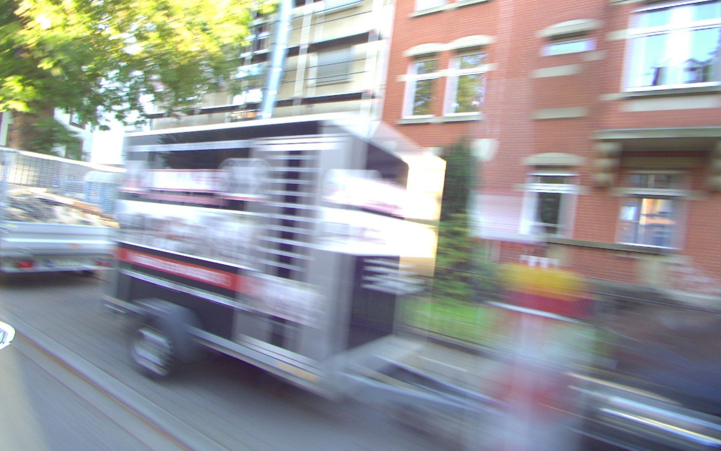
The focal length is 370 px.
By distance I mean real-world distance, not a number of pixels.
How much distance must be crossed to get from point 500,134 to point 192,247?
275cm

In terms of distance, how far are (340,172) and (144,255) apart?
8.27 ft

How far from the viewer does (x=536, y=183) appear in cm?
1081

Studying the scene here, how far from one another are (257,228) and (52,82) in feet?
30.5

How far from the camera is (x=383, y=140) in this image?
118 inches

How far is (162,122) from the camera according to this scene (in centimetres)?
2050

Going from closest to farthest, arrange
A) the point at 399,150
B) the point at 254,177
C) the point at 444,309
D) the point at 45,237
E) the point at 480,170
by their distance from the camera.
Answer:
the point at 254,177
the point at 399,150
the point at 45,237
the point at 444,309
the point at 480,170

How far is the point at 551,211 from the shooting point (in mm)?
15224

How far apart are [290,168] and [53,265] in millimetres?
5378

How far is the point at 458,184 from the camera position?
9.41 metres

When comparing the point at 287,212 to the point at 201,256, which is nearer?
the point at 287,212

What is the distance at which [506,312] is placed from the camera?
28.0ft

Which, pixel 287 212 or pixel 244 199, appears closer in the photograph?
pixel 287 212

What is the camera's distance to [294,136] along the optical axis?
2.79m

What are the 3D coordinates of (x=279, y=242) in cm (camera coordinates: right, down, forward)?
(-64, 5, 285)

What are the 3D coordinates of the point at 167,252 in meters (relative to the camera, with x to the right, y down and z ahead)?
(-1.90, 0.16, 3.62)

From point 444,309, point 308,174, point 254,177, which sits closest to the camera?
point 308,174

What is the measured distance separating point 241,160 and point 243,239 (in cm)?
65

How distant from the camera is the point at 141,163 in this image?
400cm

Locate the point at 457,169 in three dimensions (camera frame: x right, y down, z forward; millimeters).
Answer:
(2372, -1573, 9196)

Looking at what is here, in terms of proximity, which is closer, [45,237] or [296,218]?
[296,218]

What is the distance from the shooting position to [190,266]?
3417mm

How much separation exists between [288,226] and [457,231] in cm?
745
